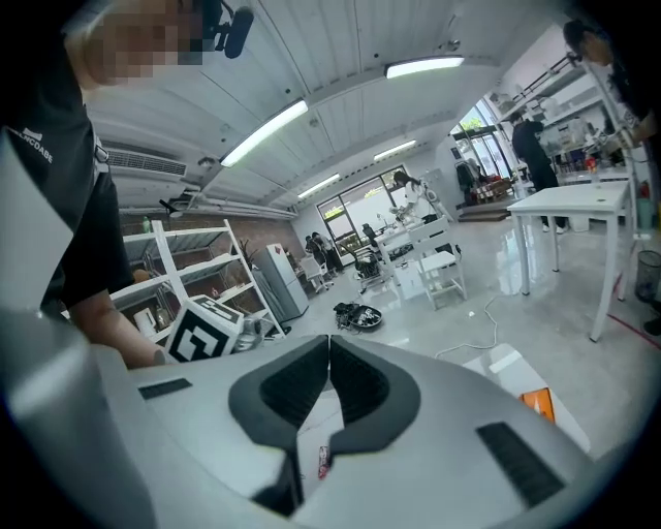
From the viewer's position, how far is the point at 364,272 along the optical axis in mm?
3199

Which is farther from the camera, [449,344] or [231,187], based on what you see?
[231,187]

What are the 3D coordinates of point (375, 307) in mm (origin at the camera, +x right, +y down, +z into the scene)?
(573, 638, 2015)

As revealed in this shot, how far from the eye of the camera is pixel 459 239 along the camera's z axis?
9.009 ft

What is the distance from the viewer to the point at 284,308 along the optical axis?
9.301 feet

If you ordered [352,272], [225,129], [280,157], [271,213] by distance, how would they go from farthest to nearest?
[352,272] > [271,213] > [280,157] > [225,129]

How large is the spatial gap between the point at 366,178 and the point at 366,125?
1.86 metres

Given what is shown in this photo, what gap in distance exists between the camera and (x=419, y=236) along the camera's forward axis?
1.24m

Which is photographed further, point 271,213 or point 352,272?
point 352,272

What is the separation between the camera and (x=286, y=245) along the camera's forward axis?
456.9cm

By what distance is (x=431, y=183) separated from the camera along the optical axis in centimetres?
396.3

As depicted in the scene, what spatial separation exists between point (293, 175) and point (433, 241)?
3.28m

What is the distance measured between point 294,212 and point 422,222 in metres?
3.82

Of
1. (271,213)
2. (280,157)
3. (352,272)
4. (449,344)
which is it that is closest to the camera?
(449,344)

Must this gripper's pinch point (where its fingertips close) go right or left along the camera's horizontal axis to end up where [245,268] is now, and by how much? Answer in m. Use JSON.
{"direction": "left", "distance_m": 1.197}

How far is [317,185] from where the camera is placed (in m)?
3.62

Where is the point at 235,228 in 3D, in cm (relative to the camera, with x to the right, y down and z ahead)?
(-197.0, -63.5, 285.3)

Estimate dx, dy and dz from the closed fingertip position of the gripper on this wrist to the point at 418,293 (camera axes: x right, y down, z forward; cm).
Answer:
(108.4, 37.3, 168.8)

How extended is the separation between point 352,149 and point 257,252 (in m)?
2.98

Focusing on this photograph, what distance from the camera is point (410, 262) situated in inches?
115.36

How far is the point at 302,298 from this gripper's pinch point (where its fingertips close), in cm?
318.9

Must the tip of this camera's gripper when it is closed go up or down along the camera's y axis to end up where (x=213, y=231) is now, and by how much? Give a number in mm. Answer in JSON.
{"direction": "up", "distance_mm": 412}

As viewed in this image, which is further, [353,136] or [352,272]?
[352,272]

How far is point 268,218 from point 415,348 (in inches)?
172.55

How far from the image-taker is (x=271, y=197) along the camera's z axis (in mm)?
3595

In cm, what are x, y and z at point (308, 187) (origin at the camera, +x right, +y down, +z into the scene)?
(-67.6, -199.8, 404.7)

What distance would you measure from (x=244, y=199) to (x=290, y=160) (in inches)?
56.07
